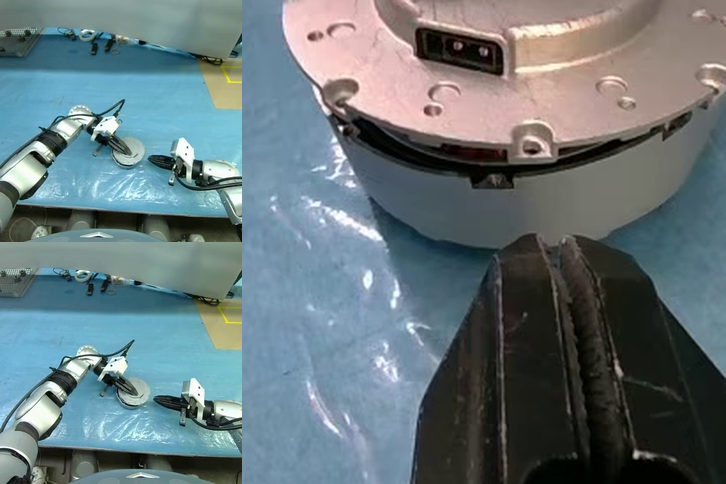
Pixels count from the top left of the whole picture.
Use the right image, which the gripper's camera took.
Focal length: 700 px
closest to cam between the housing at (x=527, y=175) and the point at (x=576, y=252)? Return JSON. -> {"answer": "point at (x=576, y=252)"}
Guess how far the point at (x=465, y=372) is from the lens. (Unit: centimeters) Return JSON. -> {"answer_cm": 7.1}
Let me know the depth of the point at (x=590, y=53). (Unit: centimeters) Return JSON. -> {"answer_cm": 12.6}
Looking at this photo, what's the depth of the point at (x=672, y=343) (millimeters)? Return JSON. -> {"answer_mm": 73}
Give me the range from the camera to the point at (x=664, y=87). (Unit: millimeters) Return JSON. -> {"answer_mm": 121}
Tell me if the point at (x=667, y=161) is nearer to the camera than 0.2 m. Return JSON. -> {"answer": true}
